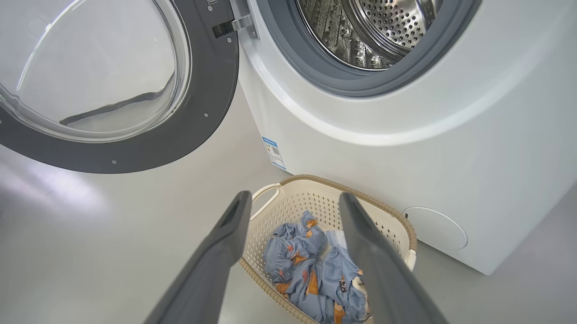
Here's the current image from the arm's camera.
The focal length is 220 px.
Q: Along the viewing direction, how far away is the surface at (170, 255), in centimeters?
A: 56.2cm
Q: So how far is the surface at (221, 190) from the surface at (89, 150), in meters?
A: 0.363m
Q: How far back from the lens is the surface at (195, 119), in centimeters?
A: 44.7cm
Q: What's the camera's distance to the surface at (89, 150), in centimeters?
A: 39.3cm
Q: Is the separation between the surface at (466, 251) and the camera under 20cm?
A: no
